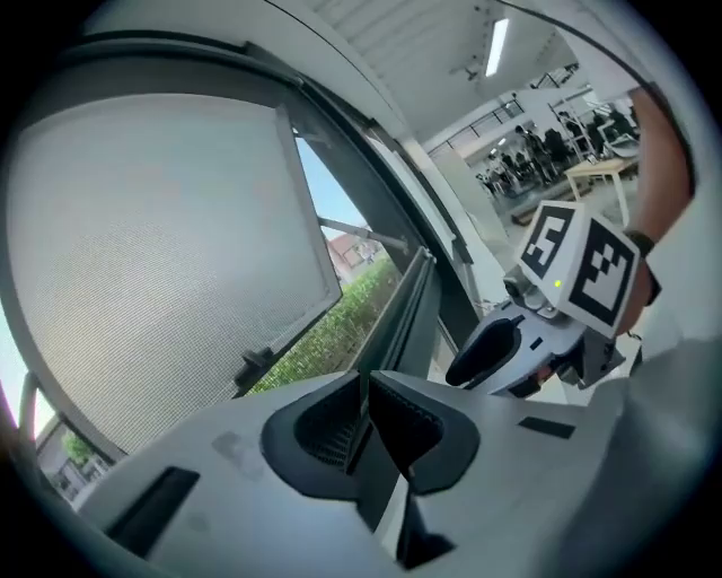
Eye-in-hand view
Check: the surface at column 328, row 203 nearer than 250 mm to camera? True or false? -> false
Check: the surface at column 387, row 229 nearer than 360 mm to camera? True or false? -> false
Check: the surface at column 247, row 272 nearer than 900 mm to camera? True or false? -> true
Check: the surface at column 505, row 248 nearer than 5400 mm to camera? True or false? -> true
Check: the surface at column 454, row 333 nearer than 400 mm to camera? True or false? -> false
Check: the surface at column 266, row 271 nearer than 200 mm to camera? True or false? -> false
